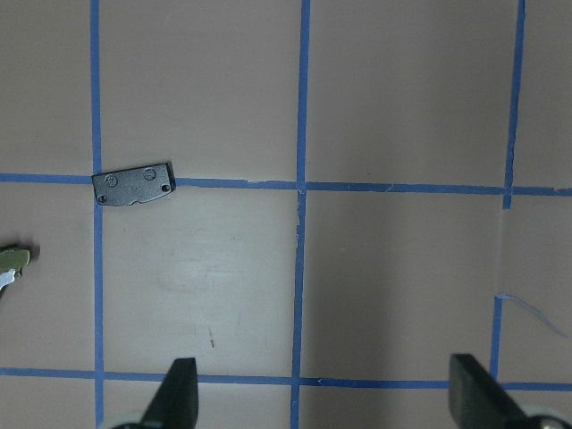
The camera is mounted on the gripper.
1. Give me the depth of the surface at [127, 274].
The camera is 19.6 inches from the surface at [127, 274].
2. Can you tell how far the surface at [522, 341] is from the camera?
Maybe 19.8 inches.
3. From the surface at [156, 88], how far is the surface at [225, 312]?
That's roughly 10.8 inches.
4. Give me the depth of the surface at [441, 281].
The surface at [441, 281] sits about 19.5 inches away.
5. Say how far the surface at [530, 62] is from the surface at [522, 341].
About 13.0 inches, straight-line.
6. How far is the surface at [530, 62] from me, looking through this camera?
Approximately 18.6 inches.
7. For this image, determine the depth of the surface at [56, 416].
The depth is 20.2 inches.
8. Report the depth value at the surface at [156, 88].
Maybe 18.8 inches.
